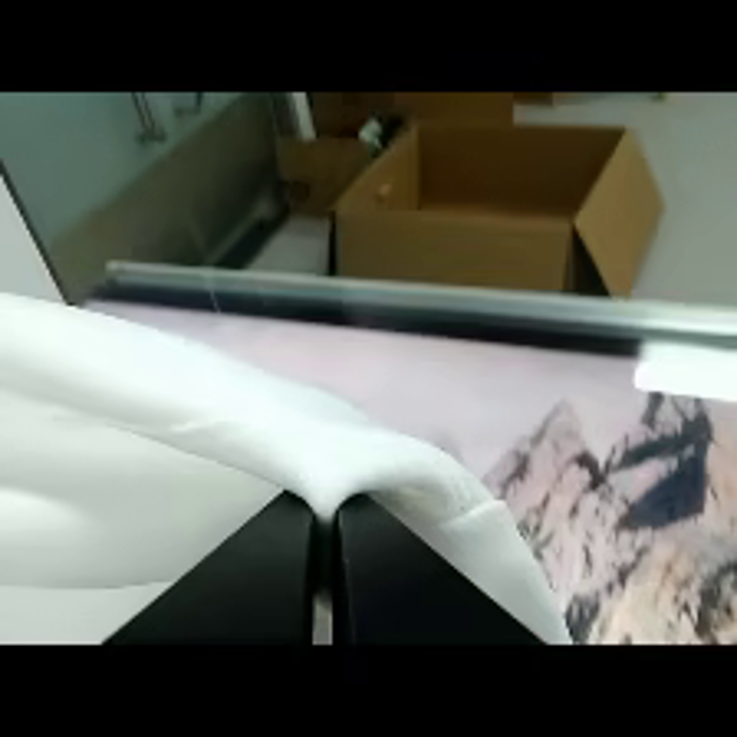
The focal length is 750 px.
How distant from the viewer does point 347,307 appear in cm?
118.5

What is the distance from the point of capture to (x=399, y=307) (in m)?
1.14

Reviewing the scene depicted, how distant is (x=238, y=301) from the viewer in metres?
1.27
